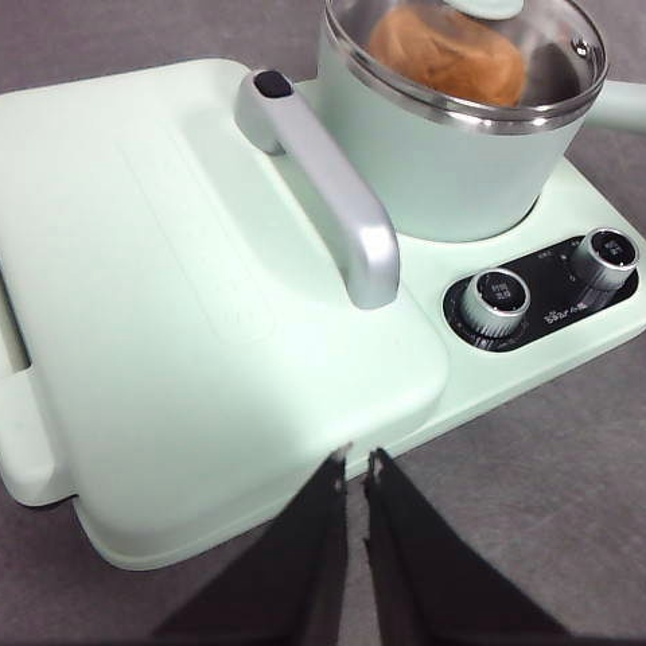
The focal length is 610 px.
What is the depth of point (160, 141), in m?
0.329
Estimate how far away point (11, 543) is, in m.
0.290
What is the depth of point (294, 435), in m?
0.248
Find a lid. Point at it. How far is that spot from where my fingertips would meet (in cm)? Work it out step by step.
Where the fingertips would meet: at (363, 470), depth ≈ 12.3 cm
Lid: at (524, 74), depth ≈ 34.7 cm
Ahead = object depth - fingertip depth = 34.7 - 12.3 = 22.4 cm
Right of the fingertips ≈ 9.2 cm
Down from the fingertips ≈ -17.0 cm
Straight-line distance = √(ahead² + right² + down²) = √(22.4² + 9.2² + (-17.0)²) = 29.6 cm
